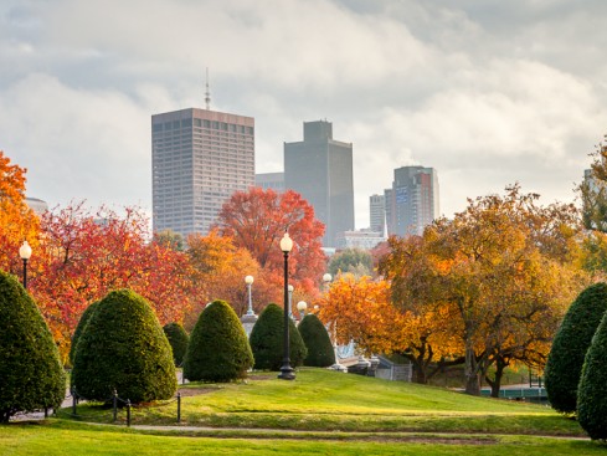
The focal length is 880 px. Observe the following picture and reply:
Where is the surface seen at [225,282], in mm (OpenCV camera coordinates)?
(-6445, 4504, 72510)

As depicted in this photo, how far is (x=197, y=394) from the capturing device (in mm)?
26183

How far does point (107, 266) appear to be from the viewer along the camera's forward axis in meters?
38.3

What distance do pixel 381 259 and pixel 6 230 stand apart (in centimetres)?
1770

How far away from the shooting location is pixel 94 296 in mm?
37047

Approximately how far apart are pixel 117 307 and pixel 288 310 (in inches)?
602

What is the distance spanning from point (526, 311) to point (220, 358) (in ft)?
50.4

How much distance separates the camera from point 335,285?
171 feet

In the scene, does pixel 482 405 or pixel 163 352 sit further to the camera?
pixel 482 405

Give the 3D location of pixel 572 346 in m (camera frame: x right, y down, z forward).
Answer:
(6.02, 2.65, 20.22)

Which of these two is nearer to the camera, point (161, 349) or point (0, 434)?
point (0, 434)

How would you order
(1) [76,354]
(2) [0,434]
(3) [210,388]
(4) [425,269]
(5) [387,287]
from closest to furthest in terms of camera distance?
(2) [0,434]
(1) [76,354]
(3) [210,388]
(4) [425,269]
(5) [387,287]

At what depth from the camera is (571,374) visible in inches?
801

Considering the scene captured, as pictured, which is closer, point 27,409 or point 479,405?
point 27,409

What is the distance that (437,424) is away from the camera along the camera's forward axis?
20716mm

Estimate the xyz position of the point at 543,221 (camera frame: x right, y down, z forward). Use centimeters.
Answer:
(1301, -33, 4906)

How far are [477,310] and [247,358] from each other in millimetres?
12780

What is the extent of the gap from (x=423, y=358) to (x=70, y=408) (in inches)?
1265

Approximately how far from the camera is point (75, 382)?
21124 mm

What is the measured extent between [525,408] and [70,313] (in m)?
18.2

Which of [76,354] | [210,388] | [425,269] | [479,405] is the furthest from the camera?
[425,269]

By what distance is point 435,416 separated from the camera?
22.5 m

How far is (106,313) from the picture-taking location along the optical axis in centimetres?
2103
